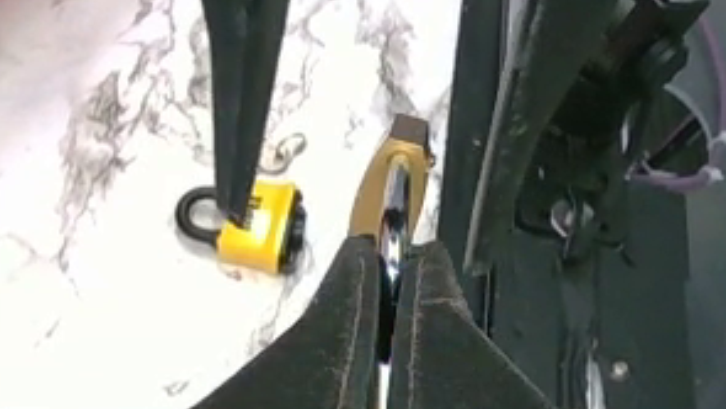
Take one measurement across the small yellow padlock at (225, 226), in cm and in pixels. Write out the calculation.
Real size: about 6.7 cm
Edges: (178, 226), (303, 226)
Size in the image = 303 - 178 = 125 px
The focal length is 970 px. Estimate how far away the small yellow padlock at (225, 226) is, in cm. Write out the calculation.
Depth = focal length * real size / size in the image = 970 * 6.7 / 125 = 52.0 cm
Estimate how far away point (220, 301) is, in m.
0.51
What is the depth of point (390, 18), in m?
0.67
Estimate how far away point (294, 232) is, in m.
0.53
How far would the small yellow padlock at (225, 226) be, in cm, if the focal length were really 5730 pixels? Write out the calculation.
Depth = focal length * real size / size in the image = 5730 * 6.7 / 125 = 307.1 cm
